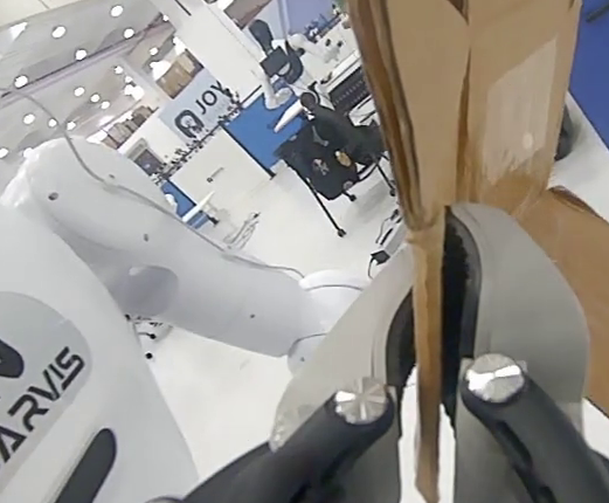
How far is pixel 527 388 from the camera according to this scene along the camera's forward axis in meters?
0.079

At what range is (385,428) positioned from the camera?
81mm

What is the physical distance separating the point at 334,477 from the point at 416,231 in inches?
1.78

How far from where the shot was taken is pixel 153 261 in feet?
1.583

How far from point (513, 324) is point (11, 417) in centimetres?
22.4

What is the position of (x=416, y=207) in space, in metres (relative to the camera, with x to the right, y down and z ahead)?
(0.021, -0.008, 0.099)

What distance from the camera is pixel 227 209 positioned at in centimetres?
520.3

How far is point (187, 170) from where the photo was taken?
5.447 meters

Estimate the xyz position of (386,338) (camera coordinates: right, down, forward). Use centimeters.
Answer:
(1.5, 1.5, 9.9)

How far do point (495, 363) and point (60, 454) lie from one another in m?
0.232

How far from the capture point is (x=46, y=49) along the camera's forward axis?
19.870ft

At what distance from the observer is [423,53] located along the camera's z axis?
9.3 cm

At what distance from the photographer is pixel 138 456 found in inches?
12.64

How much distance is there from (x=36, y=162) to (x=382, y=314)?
1.376 ft

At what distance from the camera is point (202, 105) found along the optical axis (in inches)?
231.95

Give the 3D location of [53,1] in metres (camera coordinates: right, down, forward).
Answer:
(-2.287, -2.317, 5.599)
